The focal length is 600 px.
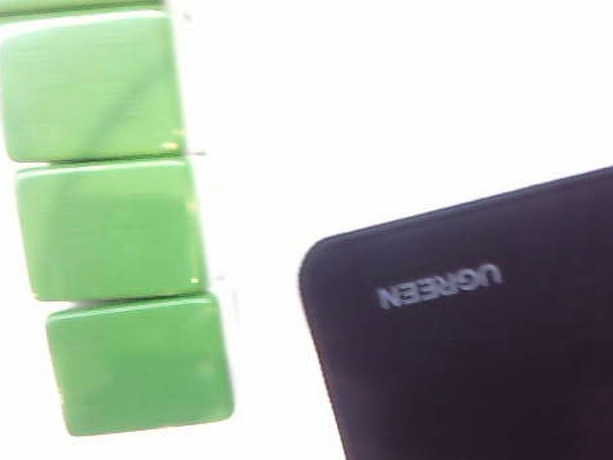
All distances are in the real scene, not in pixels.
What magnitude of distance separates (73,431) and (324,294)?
7.8cm

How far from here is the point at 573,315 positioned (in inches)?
7.09

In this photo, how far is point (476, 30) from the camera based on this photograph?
176mm

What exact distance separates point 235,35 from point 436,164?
7.0cm

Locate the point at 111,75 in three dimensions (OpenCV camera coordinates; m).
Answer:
(-0.044, -0.035, 0.139)

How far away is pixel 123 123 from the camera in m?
0.14

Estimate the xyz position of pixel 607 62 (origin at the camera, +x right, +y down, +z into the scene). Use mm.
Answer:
(85, -48, 175)

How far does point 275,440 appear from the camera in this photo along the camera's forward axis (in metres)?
0.19

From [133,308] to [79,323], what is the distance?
0.046 feet

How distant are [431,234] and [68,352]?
10.4 centimetres

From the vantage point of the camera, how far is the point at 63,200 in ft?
0.47

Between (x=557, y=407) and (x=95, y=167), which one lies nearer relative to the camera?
(x=95, y=167)

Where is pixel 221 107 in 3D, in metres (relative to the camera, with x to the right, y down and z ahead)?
(-0.025, -0.036, 0.182)

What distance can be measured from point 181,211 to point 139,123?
2.2 centimetres

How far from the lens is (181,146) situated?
14.0 cm

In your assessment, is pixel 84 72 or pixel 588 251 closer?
pixel 84 72

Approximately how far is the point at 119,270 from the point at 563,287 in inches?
4.96

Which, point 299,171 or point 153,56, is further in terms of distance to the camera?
point 299,171

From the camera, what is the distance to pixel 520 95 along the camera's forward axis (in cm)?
17.7

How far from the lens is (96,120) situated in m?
0.14

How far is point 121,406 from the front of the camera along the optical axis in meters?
0.15
